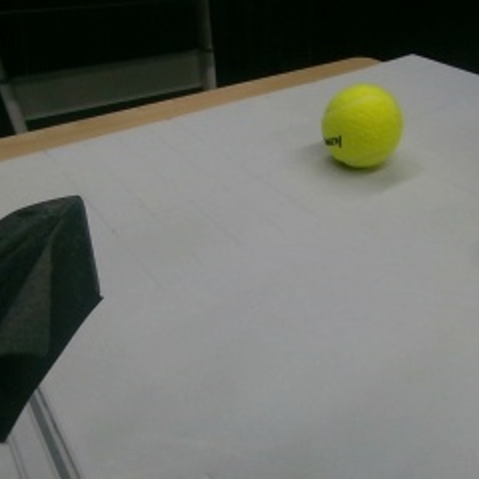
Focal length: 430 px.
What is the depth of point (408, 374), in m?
0.207
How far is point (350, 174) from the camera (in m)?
0.359
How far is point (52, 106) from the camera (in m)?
1.428
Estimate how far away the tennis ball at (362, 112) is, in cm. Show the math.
Actual size ~ 6.3 cm
Edge pixels: (362, 84), (362, 166)
Size in pixels = 166 - 84 = 82 px
Depth = focal length * actual size / size in pixels = 430 * 6.3 / 82 = 33.0 cm
